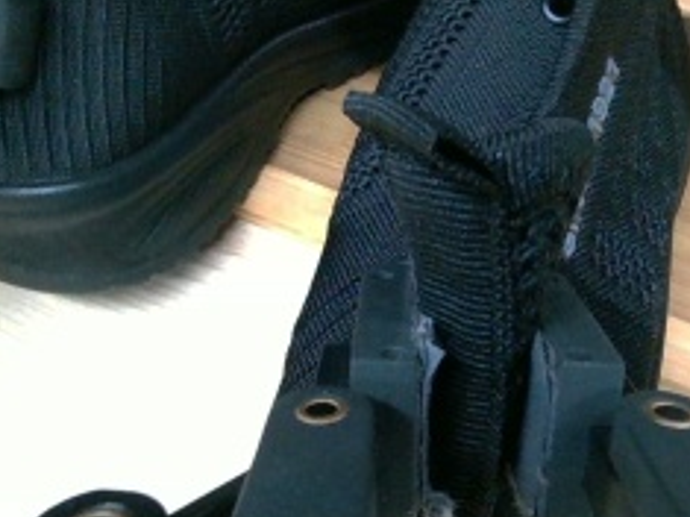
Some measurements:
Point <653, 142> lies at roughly 13.7 centimetres from the camera.
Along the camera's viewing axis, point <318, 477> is 6.2 centimetres out.
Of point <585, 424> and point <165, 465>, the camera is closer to point <585, 424>.
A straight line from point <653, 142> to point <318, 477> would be 11.4 centimetres long.
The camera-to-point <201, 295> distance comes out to 21.7 centimetres.
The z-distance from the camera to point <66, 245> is 18.7 centimetres.
